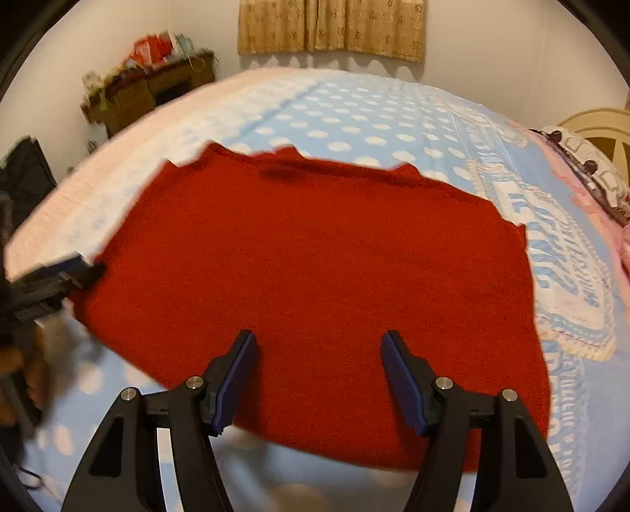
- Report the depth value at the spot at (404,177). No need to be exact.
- Approximately 230mm.
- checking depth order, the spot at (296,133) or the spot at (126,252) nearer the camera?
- The spot at (126,252).
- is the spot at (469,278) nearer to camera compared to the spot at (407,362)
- No.
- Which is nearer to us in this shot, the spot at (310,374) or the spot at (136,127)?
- The spot at (310,374).
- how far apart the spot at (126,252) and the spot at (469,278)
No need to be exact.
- Approximately 288mm.
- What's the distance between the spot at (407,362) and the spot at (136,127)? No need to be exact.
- Approximately 807mm.
